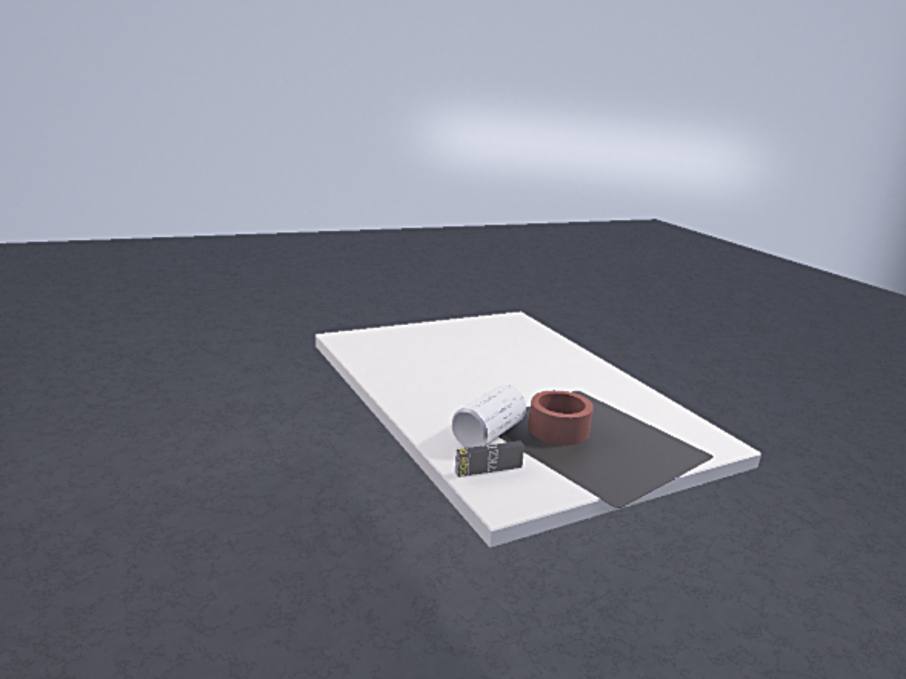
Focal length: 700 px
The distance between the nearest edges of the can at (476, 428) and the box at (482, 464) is 3.1 centimetres.
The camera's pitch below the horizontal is 21°.
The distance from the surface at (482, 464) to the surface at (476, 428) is 6.4 centimetres.
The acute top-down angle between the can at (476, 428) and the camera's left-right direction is 54°.
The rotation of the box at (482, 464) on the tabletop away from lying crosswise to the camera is 19°.
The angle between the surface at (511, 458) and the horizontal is 90°.
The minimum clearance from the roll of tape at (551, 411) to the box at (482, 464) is 8.3 centimetres.
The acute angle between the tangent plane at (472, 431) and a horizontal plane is 90°.
